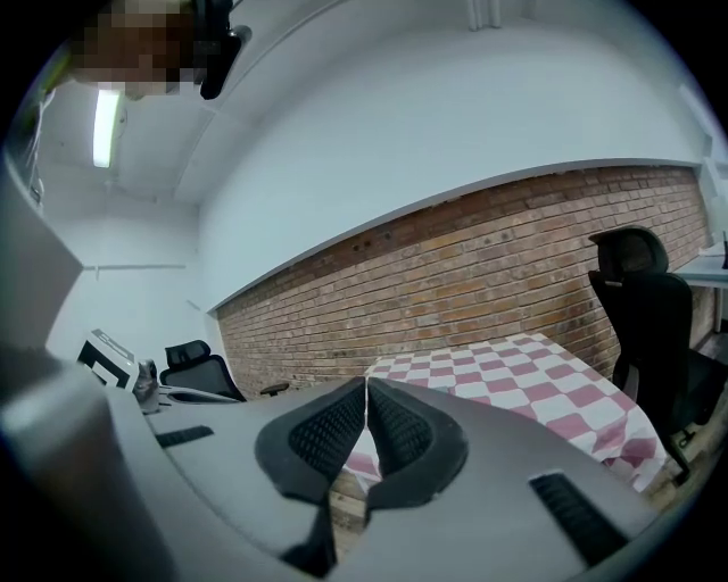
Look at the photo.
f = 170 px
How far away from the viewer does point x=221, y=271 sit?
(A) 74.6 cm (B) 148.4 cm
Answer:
B
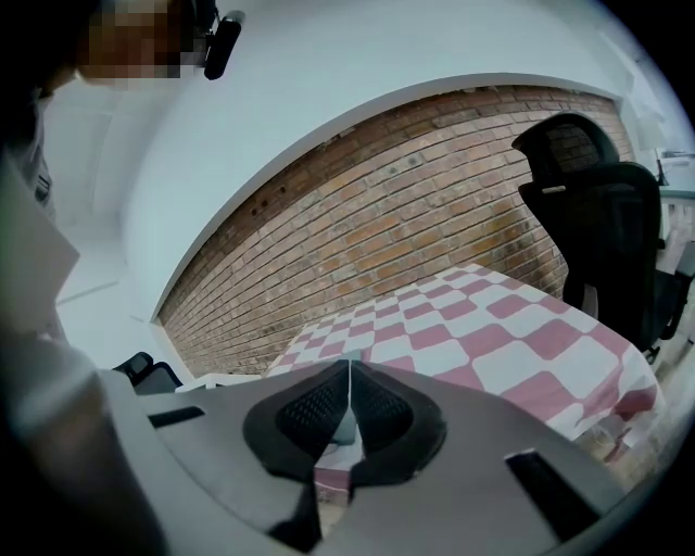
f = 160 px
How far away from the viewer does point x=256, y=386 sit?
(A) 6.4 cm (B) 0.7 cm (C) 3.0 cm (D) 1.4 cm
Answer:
A
